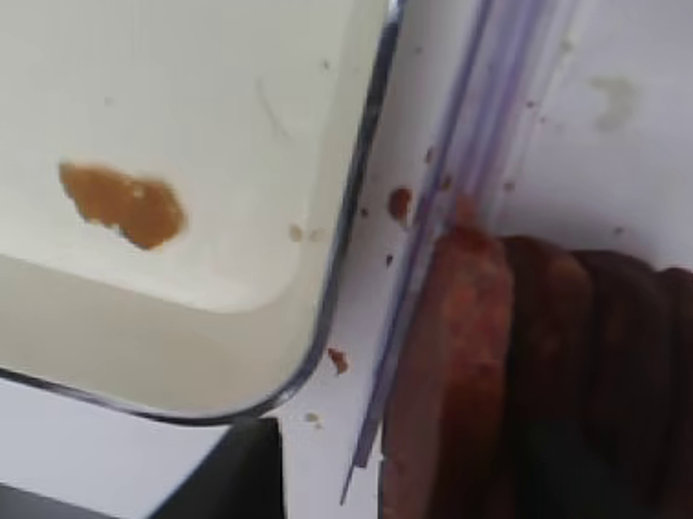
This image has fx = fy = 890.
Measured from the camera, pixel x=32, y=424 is 8.7 inches away.
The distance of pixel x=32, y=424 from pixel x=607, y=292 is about 5.8 inches.
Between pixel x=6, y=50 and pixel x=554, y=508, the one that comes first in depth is pixel x=554, y=508.
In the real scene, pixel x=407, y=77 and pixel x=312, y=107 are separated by 0.7 inches, point to point.
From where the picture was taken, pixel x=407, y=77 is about 6.3 inches away.
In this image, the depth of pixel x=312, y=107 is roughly 6.5 inches.
